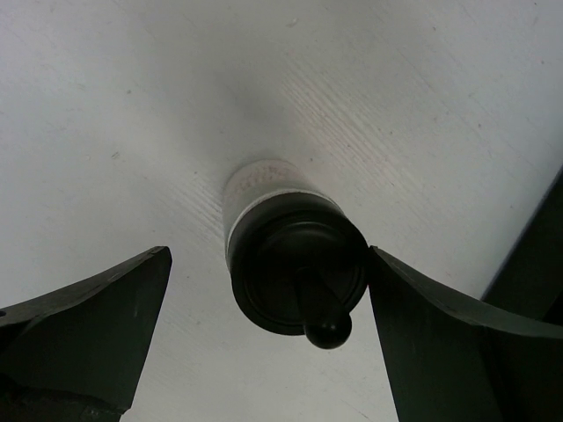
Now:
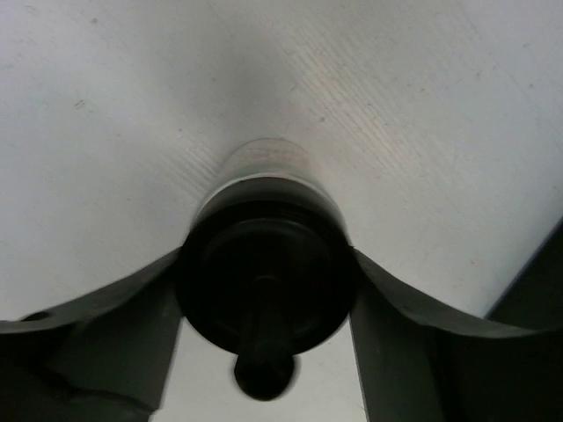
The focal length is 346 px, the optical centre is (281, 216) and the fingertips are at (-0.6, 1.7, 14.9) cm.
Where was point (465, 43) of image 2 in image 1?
[422, 95]
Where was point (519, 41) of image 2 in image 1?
[465, 92]
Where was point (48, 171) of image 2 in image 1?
[88, 209]
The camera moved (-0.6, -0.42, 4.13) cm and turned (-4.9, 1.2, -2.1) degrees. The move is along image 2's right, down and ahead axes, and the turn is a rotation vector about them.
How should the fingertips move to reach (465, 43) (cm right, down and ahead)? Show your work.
In image 1: (422, 95)
Lens distortion: small
Corrected for the turn = (422, 95) rotated by (4.9, -1.2, 2.1) degrees = (423, 67)
Shift in x = 423 - 465 = -42 px
Pixels from centre = 423 - 281 = 142 px
Depth = (focal length * move right - pixels from centre * move ahead) / shift = (346 * (-0.6) - 142 * 4.13) / (-42) = (-207.6 - 586.46) / (-42) = -794.06 / (-42) = 18.9 cm
Right of the camera ≈ 10.2 cm
Down from the camera ≈ -9.6 cm
Offset = (right, down, depth) - fingertips = (10.2, -9.6, 18.9) - (-0.6, 1.7, 14.9) = (10.8, -11.3, 4.0) cm
Between the fingers? no
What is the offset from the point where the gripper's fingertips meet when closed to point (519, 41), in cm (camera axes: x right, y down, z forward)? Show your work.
In image 1: (465, 92)
Lens distortion: small
Corrected for the turn = (465, 92) rotated by (4.9, -1.2, 2.1) degrees = (467, 66)
Shift in x = 467 - 519 = -52 px
Pixels from centre = 467 - 281 = 186 px
Depth = (focal length * move right - pixels from centre * move ahead) / shift = (346 * (-0.6) - 186 * 4.13) / (-52) = (-207.6 - 768.18) / (-52) = -975.78 / (-52) = 18.8 cm
Right of the camera ≈ 13.1 cm
Down from the camera ≈ -9.6 cm
Offset = (right, down, depth) - fingertips = (13.1, -9.6, 18.8) - (-0.6, 1.7, 14.9) = (13.7, -11.3, 3.9) cm
Between the fingers? no
